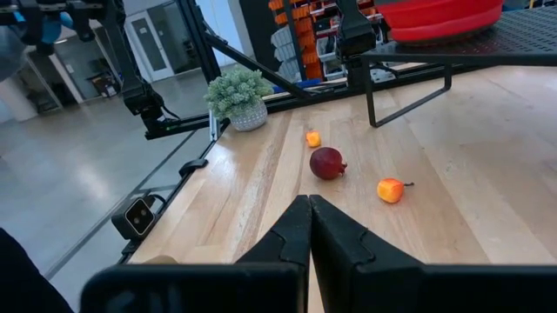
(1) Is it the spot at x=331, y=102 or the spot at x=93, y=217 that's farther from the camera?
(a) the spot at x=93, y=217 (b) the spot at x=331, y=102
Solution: (a)
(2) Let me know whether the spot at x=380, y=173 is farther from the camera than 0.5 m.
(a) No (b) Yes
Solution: (a)
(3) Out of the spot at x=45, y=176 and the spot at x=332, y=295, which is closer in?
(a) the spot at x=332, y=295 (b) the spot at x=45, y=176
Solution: (a)
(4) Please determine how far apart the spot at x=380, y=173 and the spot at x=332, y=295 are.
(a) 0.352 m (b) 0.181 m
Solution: (a)
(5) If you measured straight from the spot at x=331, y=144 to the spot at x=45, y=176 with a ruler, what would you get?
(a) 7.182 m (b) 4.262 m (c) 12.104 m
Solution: (b)
